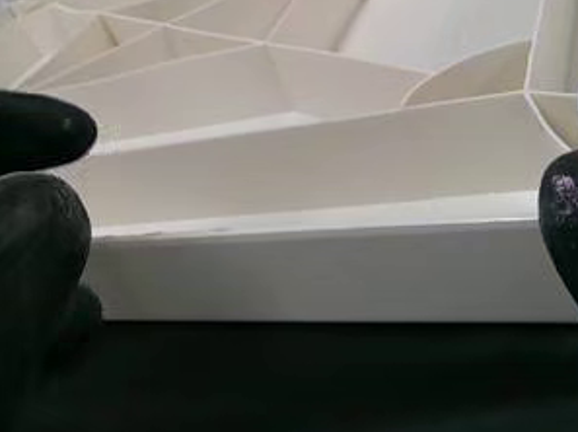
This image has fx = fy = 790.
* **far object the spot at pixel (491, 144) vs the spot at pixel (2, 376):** the spot at pixel (491, 144)
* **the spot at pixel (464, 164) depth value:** 20.0cm
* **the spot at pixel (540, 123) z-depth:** 18.6cm
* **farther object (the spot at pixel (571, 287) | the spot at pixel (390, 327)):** the spot at pixel (390, 327)
